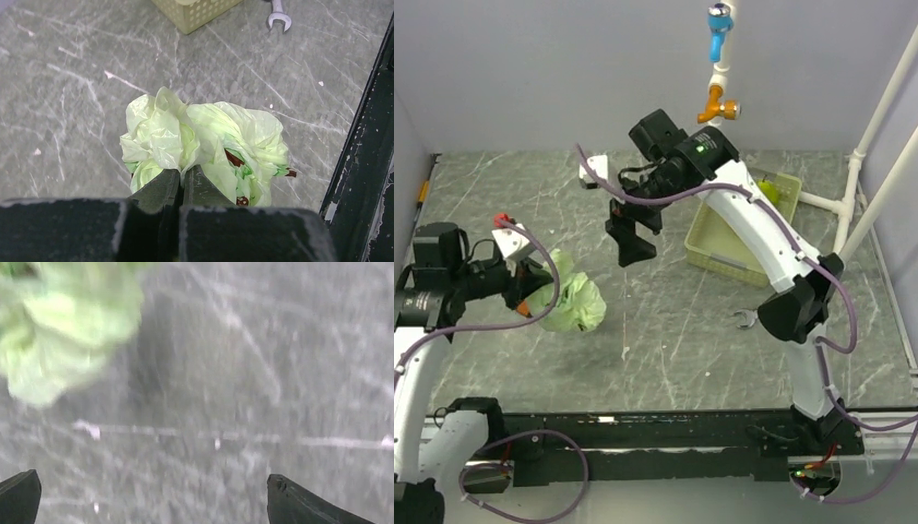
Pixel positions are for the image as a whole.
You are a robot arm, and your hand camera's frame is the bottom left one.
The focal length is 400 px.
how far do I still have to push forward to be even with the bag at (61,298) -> Looks like 8.8 cm.
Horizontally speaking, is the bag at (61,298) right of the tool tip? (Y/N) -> N
